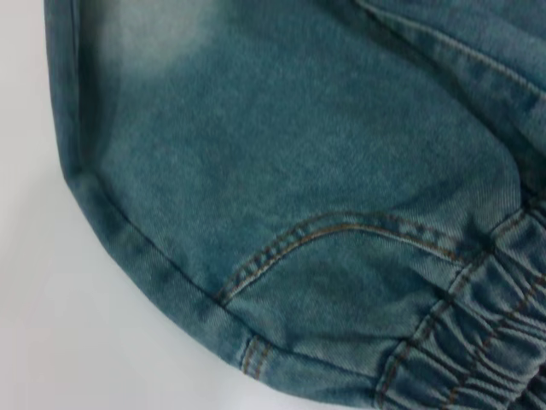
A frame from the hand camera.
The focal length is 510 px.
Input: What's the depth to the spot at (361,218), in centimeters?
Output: 28.2
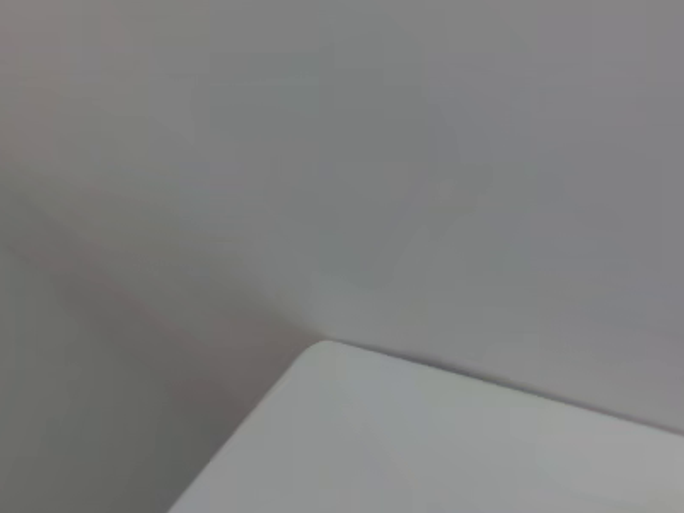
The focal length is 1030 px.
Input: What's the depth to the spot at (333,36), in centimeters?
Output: 49.4
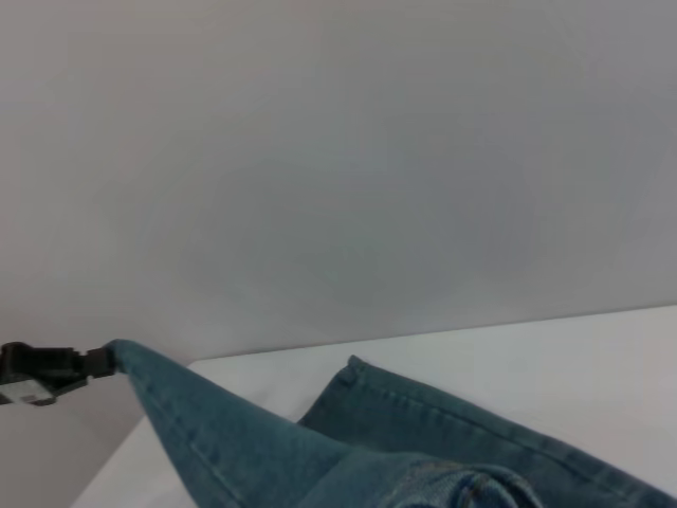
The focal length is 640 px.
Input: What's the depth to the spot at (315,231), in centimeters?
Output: 55.1
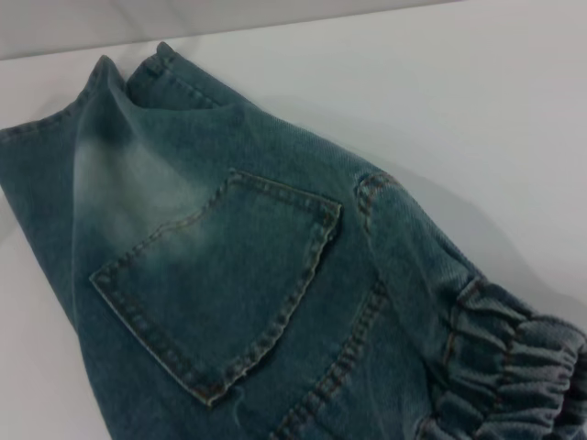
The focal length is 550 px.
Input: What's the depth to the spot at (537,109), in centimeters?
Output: 29.6
